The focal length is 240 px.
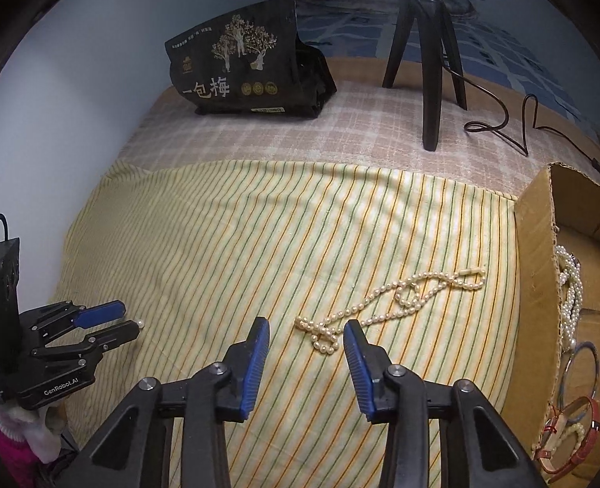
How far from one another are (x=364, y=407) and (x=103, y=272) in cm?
32.9

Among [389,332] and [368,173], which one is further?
[368,173]

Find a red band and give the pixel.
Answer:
(581, 446)

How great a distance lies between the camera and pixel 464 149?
184mm

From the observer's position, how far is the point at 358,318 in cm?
14.9

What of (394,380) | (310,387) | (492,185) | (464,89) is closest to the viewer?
(394,380)

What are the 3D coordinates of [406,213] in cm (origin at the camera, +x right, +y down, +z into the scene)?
(8.0, -2.4, 16.7)

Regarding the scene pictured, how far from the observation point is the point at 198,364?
160 mm

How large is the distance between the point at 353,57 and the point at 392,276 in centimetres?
37.0

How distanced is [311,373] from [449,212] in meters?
0.155

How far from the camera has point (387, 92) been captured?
0.804 feet

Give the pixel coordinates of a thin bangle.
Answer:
[581,372]

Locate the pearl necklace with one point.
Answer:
(398, 298)

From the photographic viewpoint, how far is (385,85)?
0.822 feet

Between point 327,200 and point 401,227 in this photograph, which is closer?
point 401,227

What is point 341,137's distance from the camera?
0.221 meters

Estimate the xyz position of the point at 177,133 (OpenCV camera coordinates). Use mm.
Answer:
(-193, -178, 317)

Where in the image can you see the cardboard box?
[535, 270]

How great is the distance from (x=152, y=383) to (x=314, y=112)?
0.280 meters

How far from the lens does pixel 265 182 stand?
21.7 centimetres

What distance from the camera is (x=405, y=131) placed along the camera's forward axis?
8.26 inches
